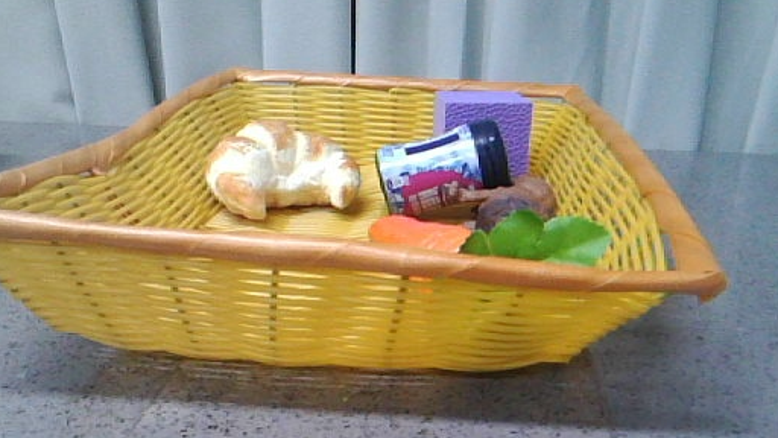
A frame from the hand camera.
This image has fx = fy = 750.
<question>Would the croissant be narrow enough to fit between fingers spread 3.4cm apart? Return JSON.</question>
<answer>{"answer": false}</answer>
<question>If the robot picked up the purple block at (514, 119), would it need to carry it left or right to reach the croissant? Return JSON.</question>
<answer>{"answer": "left"}</answer>
<question>Going by the photo, to move the black-capped tube to where the croissant is, would you go right or left? Return JSON.</question>
<answer>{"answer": "left"}</answer>
